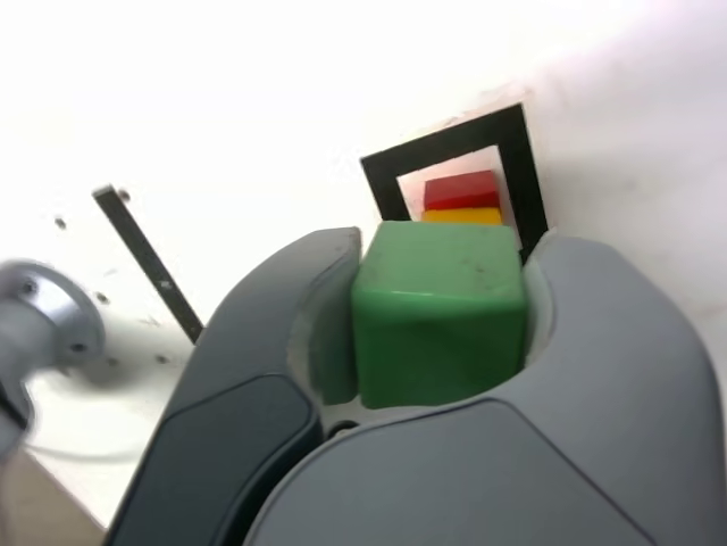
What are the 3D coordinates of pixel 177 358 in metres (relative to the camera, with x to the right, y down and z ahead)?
(-0.157, 0.073, 0.381)

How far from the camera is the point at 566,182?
26.0 cm

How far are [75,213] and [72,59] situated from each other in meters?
0.107

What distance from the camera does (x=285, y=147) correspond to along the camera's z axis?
276 mm

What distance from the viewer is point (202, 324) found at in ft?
1.173

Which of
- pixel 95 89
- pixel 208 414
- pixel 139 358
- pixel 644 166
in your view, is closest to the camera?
pixel 208 414

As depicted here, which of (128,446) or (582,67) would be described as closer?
(582,67)

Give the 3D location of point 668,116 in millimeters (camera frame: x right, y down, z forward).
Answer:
(166, -84, 236)

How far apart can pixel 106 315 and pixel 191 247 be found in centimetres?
11.4

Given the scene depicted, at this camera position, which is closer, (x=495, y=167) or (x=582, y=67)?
(x=582, y=67)

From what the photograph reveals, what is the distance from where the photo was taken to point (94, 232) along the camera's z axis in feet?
1.079

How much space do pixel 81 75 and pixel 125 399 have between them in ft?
0.944

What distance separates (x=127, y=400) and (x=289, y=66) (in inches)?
13.49

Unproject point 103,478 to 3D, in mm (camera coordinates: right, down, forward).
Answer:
(-287, 229, 492)

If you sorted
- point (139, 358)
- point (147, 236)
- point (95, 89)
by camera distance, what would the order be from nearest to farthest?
point (95, 89), point (147, 236), point (139, 358)

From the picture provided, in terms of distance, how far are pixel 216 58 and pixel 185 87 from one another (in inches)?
1.07

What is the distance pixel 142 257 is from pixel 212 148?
0.110m

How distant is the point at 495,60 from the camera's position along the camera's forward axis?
235mm

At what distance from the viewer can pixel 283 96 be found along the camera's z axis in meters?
0.261

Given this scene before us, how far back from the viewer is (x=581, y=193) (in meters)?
0.262

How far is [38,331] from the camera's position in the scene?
0.340 meters

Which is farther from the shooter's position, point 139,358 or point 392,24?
point 139,358

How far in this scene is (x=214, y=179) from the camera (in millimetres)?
293
